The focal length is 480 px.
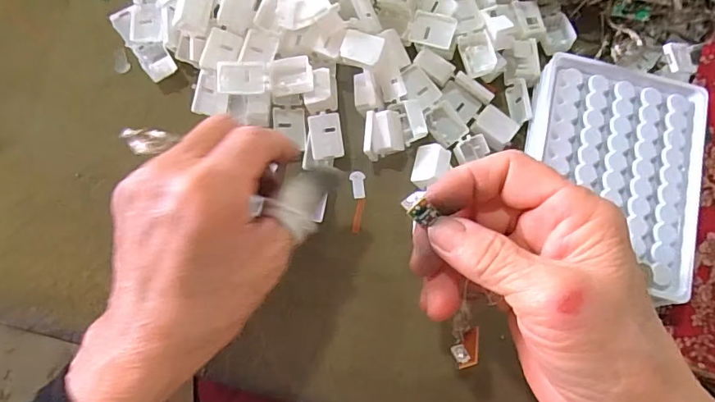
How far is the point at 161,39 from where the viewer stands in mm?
301

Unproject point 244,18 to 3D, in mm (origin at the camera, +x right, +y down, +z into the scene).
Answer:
(-69, -111, 295)

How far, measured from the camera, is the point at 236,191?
19.9cm

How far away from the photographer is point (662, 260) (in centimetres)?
26.5

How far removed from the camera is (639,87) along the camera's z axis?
28.7 centimetres

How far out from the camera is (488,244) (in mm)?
195

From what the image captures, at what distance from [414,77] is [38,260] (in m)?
0.25

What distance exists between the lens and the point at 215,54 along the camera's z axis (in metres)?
0.29

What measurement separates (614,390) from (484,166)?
97mm

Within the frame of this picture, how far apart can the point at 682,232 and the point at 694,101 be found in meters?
0.08

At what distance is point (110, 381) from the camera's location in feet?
0.64

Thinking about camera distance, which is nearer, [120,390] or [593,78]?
[120,390]

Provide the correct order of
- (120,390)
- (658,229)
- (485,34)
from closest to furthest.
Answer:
(120,390), (658,229), (485,34)

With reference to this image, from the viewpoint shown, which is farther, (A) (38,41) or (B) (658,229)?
(A) (38,41)

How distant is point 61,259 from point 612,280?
0.958 feet

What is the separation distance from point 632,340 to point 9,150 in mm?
342

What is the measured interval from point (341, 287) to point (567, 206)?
14.2 centimetres

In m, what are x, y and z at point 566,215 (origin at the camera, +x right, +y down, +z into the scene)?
(0.081, 0.006, 0.189)

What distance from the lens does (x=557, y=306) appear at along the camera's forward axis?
17.0 cm

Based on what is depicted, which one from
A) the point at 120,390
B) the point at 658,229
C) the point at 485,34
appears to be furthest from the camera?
the point at 485,34

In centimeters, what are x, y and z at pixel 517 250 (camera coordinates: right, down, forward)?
(6.3, 2.0, 19.2)

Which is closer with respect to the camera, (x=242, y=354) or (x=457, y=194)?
(x=457, y=194)

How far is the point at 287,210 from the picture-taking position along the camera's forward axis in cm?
22.8
